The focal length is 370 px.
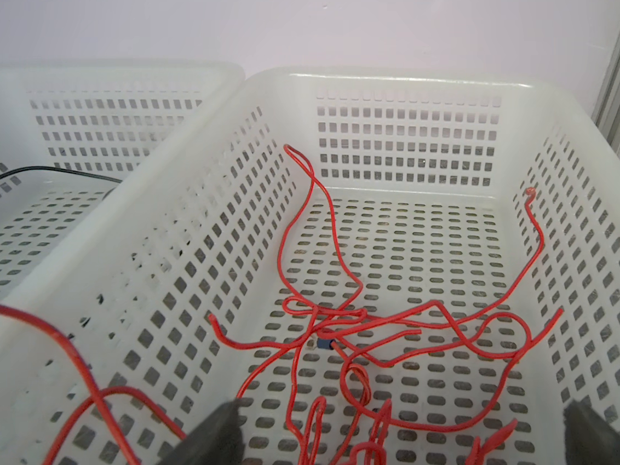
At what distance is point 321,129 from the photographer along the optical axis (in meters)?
0.342

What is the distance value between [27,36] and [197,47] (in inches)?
6.68

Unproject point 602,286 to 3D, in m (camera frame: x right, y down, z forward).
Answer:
(0.147, 0.026, 0.159)

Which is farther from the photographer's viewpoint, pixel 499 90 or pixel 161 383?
pixel 499 90

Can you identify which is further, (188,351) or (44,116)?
(44,116)

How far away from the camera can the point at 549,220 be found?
8.67 inches

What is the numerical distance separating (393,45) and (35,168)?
14.31 inches

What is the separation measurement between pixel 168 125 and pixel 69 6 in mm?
167

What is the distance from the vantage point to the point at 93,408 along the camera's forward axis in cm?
17.8

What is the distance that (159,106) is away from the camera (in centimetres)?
37.4

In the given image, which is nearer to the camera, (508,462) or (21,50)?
(508,462)

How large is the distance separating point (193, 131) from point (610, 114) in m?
0.439

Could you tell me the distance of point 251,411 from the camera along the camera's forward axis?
0.228m

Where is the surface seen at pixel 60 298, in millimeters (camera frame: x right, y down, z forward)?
(-92, 23, 172)

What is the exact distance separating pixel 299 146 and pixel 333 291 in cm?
14.4

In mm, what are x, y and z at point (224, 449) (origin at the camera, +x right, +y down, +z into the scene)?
(-17, 44, 89)

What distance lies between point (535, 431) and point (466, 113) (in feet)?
0.757

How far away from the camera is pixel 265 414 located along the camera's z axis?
8.87 inches

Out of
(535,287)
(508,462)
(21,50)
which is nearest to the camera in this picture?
(508,462)

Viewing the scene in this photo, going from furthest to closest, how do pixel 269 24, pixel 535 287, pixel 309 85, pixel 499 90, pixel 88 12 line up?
pixel 88 12
pixel 269 24
pixel 309 85
pixel 499 90
pixel 535 287

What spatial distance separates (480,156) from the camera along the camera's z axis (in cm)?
30.9

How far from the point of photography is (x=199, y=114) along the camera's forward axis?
27.4 centimetres

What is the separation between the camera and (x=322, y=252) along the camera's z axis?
30.9 cm
